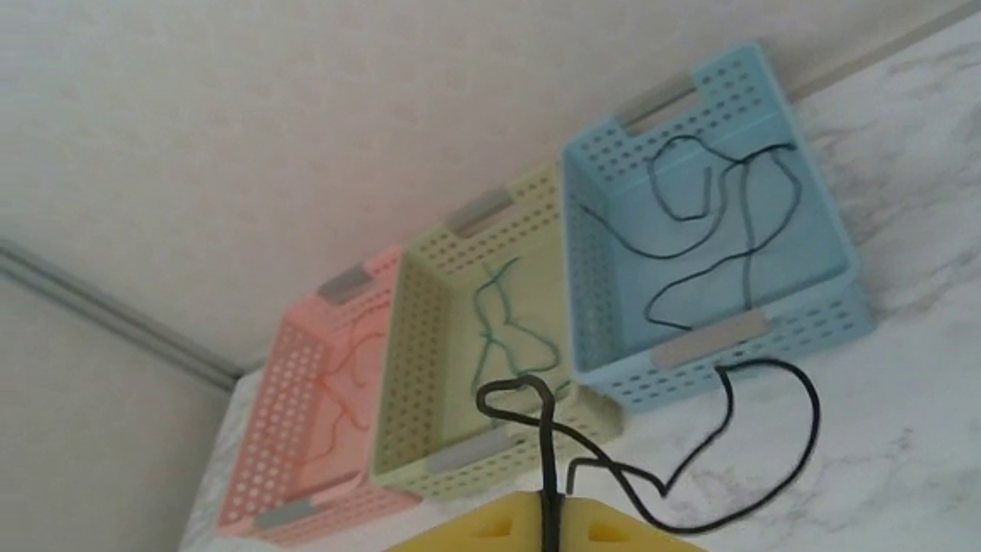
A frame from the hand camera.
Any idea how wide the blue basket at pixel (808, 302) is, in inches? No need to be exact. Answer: Around 9in across.
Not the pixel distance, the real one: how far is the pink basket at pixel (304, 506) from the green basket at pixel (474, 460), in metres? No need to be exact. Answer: The distance is about 0.19m.
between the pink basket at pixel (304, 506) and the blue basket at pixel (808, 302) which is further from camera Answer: That's the pink basket.
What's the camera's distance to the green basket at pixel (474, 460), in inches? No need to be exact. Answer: Somewhere near 20in.
